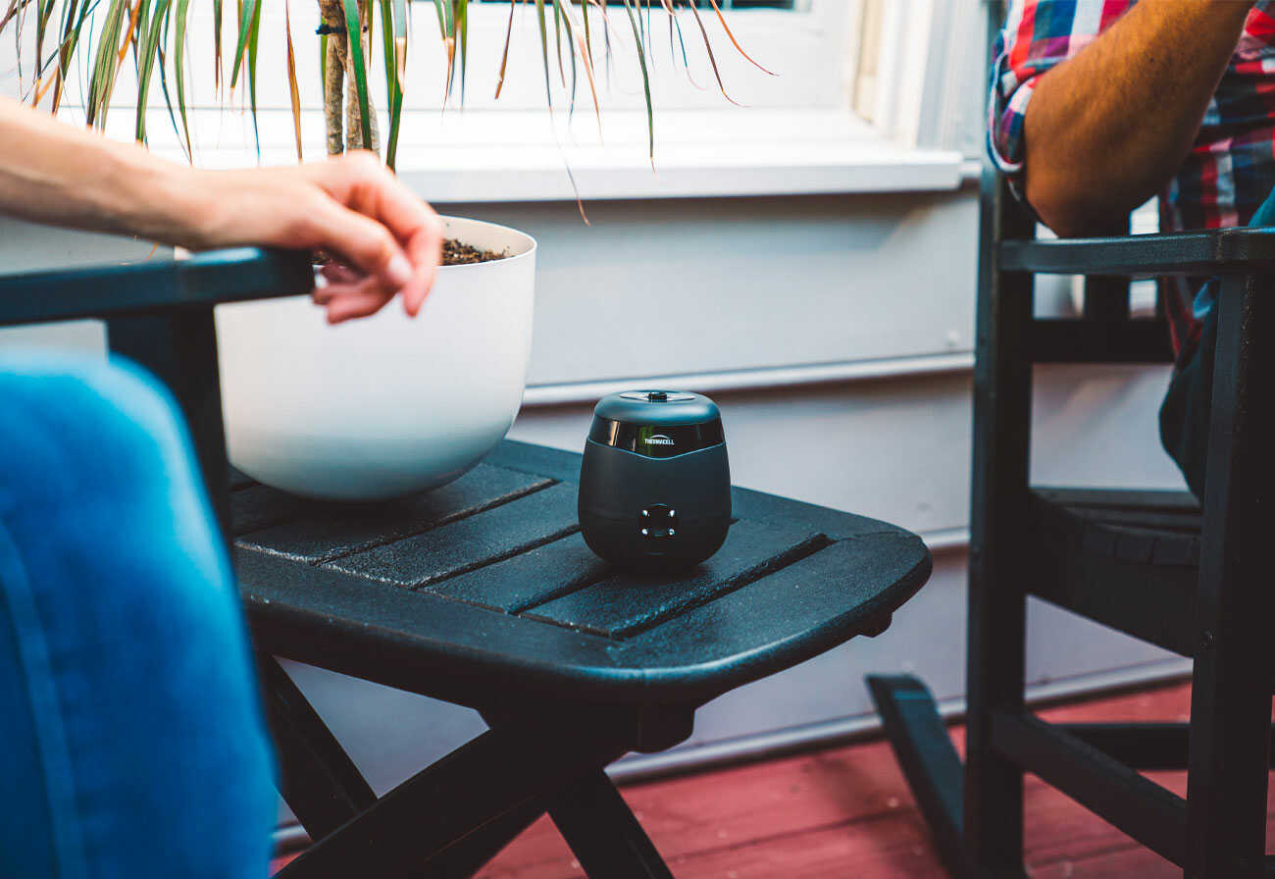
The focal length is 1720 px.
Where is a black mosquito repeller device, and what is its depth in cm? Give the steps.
Location: (655, 480)
Edge pixels: (653, 569), (658, 390)
Apparent size = sqrt((658 - 653)**2 + (569 - 390)**2) = 179 px
True size ~ 10.3 cm
Distance = focal length * true size / apparent size = 1720 * 10.3 / 179 = 99.0 cm
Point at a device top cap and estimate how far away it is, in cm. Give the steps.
Location: (657, 408)
Edge pixels: (597, 407), (721, 412)
Apparent size = sqrt((721 - 597)**2 + (412 - 407)**2) = 124 px
True size ~ 7.2 cm
Distance = focal length * true size / apparent size = 1720 * 7.2 / 124 = 99.9 cm
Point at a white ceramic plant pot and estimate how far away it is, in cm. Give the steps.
Location: (381, 381)
Edge pixels: (228, 441), (531, 322)
Apparent size = sqrt((531 - 228)**2 + (441 - 322)**2) = 326 px
True size ~ 20.2 cm
Distance = focal length * true size / apparent size = 1720 * 20.2 / 326 = 106.6 cm
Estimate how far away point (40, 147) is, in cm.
85.1
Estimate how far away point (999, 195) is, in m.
1.453
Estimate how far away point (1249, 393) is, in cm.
114.7
